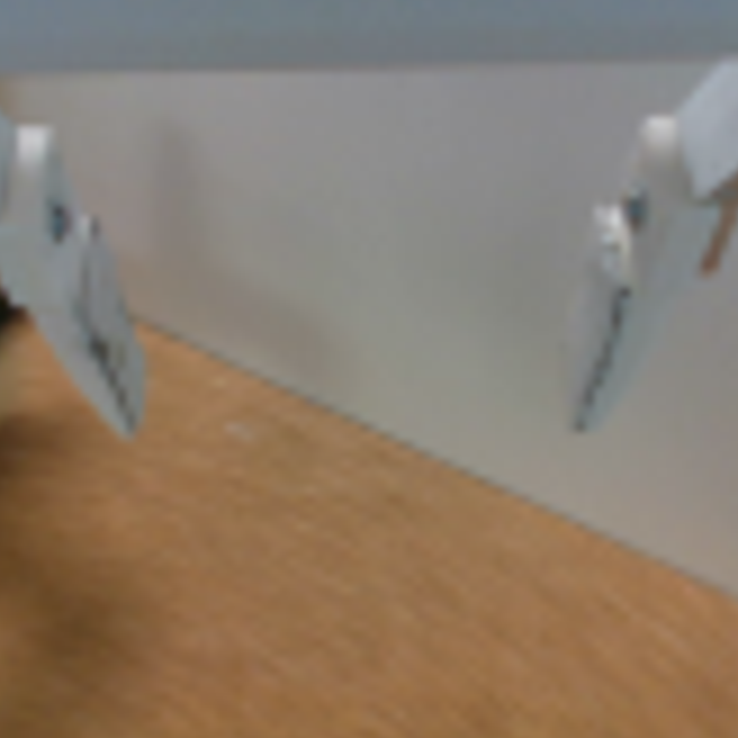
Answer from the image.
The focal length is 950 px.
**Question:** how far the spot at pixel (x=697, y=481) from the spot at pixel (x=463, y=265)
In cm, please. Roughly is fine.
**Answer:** roughly 14 cm

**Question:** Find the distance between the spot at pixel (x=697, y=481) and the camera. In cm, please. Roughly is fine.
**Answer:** roughly 42 cm

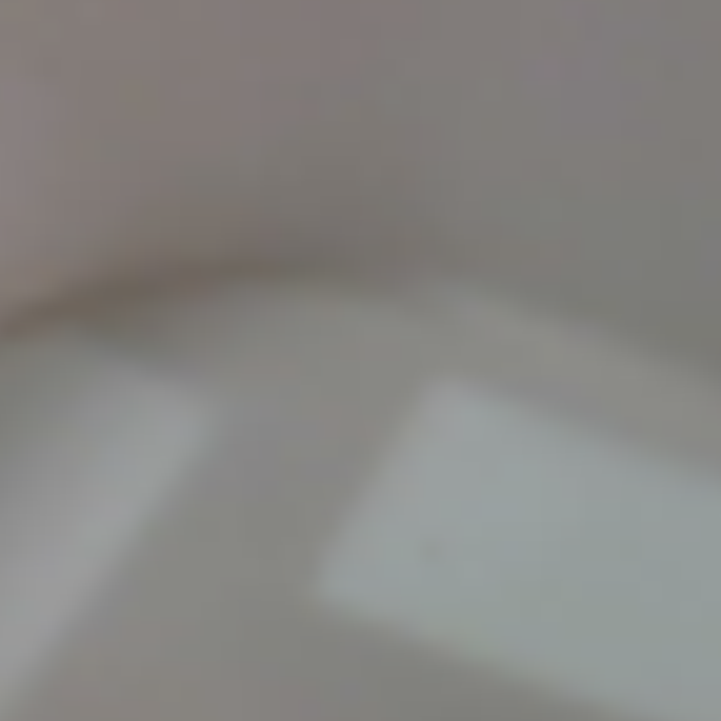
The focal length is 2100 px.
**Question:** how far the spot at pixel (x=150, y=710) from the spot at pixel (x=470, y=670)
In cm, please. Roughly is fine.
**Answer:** roughly 4 cm

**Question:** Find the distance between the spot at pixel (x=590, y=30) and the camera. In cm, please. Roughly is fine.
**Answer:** roughly 31 cm

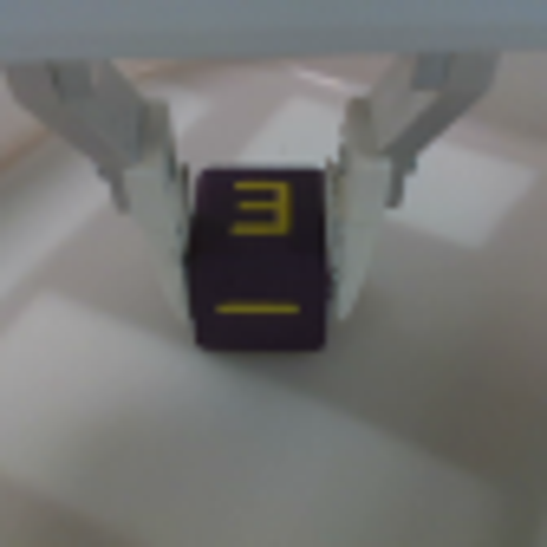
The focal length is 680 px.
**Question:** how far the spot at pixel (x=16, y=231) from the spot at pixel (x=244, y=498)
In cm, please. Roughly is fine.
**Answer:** roughly 12 cm

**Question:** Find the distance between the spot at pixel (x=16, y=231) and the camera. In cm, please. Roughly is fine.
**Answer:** roughly 22 cm

